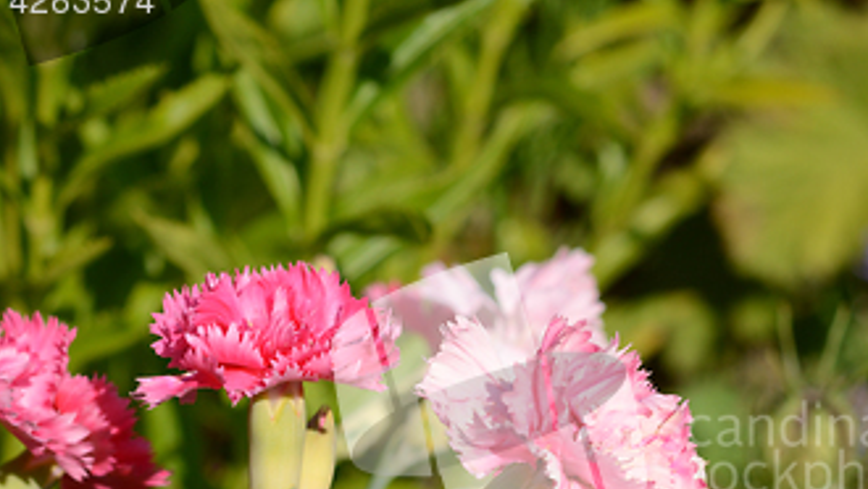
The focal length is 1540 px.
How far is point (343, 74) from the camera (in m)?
0.353
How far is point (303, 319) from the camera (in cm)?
21.4
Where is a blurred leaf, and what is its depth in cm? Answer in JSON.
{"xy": [148, 130], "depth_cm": 32.4}
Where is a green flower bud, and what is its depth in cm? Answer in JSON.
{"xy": [311, 485], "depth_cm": 22.5}
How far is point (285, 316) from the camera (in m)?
0.213
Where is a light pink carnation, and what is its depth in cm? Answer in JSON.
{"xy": [579, 445], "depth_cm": 20.4}
